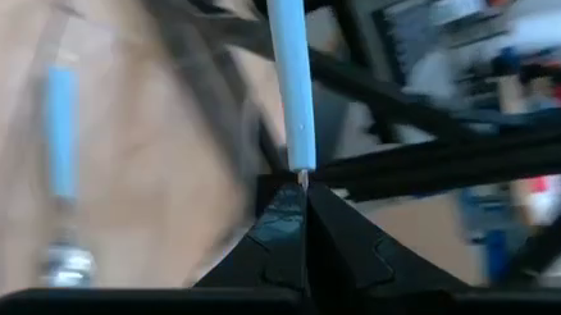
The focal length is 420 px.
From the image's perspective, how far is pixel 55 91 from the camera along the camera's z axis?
28.1 centimetres

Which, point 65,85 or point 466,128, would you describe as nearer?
point 65,85

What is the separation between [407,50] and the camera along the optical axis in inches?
29.71

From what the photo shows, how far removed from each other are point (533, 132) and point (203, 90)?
0.281 meters

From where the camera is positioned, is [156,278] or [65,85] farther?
[156,278]

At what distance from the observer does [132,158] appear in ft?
1.093

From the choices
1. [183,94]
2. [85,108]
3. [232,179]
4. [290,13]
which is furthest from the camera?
[232,179]

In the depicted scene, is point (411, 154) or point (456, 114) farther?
point (411, 154)

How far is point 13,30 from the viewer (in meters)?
0.264

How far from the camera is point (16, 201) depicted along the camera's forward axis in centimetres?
25.0

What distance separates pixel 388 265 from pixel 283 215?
25mm

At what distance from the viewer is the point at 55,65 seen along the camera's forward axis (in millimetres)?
288

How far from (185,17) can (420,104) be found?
0.204 metres

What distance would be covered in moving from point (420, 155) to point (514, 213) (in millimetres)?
1835

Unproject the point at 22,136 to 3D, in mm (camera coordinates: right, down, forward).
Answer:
(-169, -14, 260)

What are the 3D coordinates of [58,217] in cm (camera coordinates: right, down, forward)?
(-14.9, 4.0, 27.2)

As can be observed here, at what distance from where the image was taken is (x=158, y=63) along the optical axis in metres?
0.375

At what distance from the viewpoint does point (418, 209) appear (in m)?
1.952

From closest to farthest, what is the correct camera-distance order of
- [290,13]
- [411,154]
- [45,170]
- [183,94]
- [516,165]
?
[290,13] → [45,170] → [516,165] → [411,154] → [183,94]

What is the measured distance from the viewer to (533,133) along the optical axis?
1.038 feet

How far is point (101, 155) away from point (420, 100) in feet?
0.825

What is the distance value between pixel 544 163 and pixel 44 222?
1.176 ft

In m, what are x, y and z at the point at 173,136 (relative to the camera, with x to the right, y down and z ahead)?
(-0.099, -0.020, 0.376)
